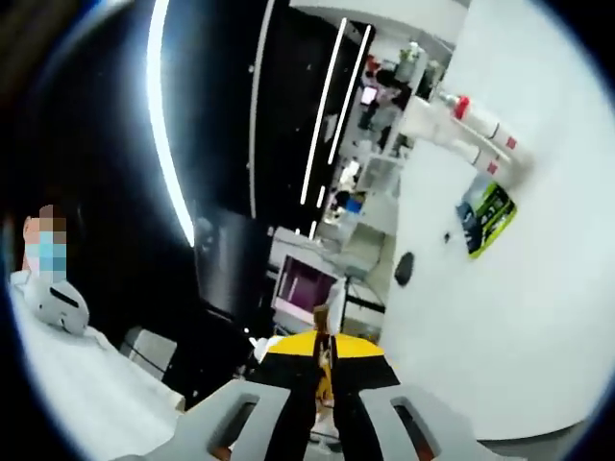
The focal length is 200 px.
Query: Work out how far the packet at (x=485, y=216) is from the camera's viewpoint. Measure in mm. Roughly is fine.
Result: 245 millimeters
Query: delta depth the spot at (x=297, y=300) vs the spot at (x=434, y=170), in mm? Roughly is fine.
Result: 293 millimeters
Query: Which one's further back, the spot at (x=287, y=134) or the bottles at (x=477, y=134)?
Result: the spot at (x=287, y=134)
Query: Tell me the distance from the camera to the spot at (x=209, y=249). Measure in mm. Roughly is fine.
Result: 742 millimeters
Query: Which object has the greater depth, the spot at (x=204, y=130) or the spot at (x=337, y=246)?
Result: the spot at (x=337, y=246)
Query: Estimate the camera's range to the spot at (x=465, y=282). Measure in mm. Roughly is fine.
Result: 258 millimeters
